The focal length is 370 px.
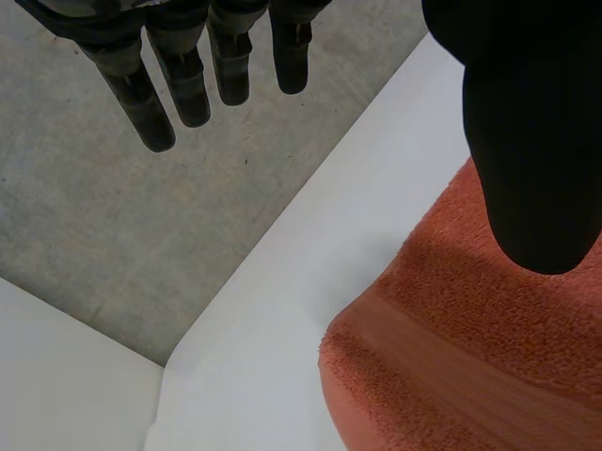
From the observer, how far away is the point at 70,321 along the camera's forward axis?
551 mm

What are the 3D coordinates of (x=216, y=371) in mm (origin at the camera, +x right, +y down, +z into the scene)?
(-94, 159, 408)

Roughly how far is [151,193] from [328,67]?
0.35 m

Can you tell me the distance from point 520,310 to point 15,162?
62.8 centimetres

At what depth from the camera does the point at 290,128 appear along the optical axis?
1.994ft

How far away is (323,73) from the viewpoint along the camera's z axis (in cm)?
60.4

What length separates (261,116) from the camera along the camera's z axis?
0.59 meters

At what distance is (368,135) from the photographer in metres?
0.52

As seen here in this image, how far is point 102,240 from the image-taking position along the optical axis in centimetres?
56.7

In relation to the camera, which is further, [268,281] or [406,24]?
[406,24]

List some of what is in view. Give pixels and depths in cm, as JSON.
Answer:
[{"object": "towel", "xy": [470, 356], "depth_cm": 17.9}]

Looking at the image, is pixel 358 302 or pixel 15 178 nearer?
pixel 358 302

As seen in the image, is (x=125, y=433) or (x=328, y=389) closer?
(x=328, y=389)

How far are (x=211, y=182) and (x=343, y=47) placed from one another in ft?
1.02

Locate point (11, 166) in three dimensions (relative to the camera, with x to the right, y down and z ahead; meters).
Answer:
(-0.410, -0.088, 0.517)

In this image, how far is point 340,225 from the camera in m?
0.39

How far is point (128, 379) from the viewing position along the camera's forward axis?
0.53 metres

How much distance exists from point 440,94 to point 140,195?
0.45 m
